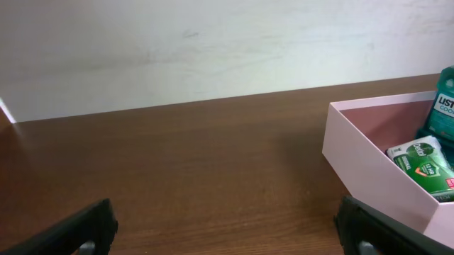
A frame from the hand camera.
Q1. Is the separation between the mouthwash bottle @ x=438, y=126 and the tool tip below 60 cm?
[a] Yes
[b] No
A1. a

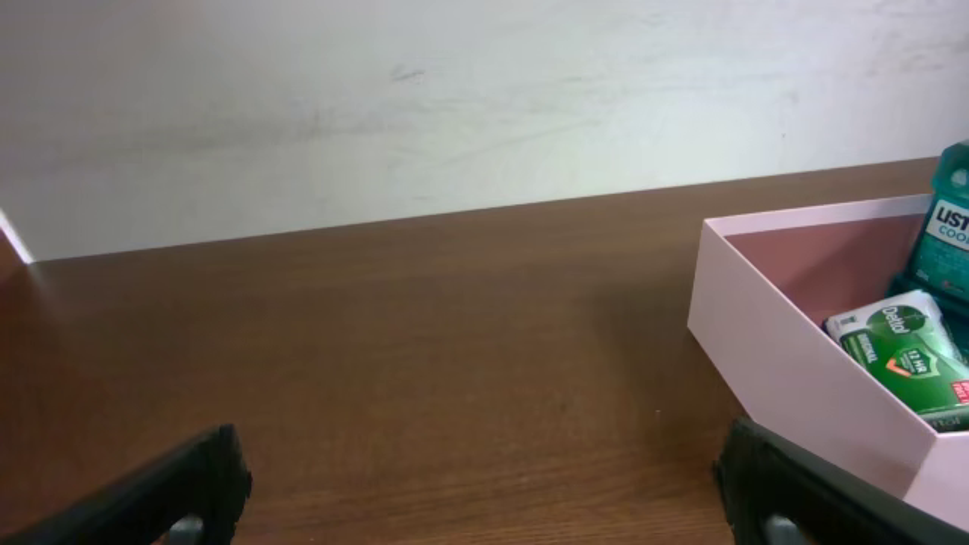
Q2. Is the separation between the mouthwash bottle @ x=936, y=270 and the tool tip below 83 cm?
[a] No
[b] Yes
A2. b

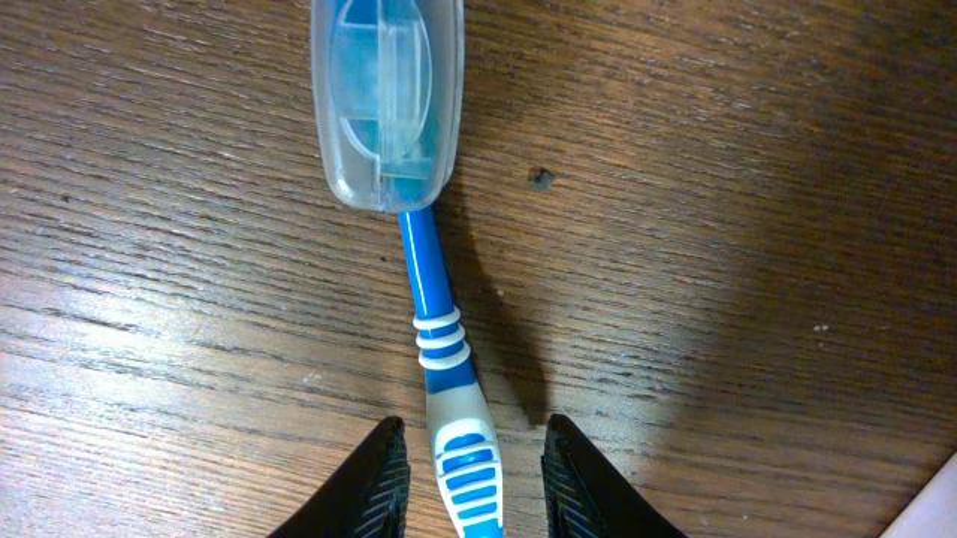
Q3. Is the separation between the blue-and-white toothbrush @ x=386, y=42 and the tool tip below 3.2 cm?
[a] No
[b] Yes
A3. a

